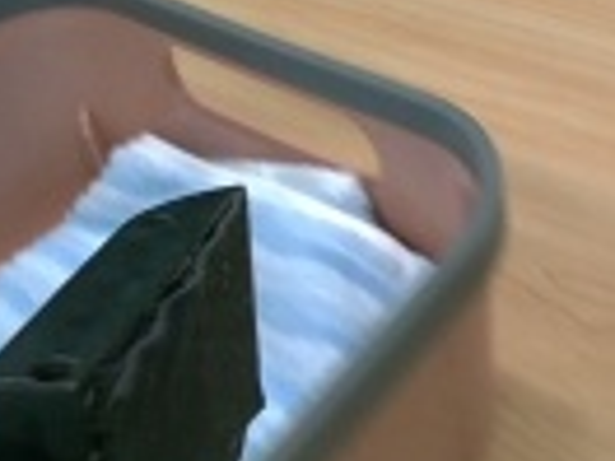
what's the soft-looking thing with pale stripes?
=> it's a cloth, probably a folded towel.
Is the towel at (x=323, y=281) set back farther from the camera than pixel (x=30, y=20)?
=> No.
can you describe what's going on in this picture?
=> a pinkish-brown bin with a grey rim sits on a light wood-grain surface, with a blue and white striped cloth inside it. a dark, pointed piece that looks like part of the gripper reaches in from the lower left, in front of the cloth. the image is fairly blurry.
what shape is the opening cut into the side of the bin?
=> a long slot with rounded ends
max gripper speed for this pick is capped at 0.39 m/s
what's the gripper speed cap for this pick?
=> 0.39 m/s
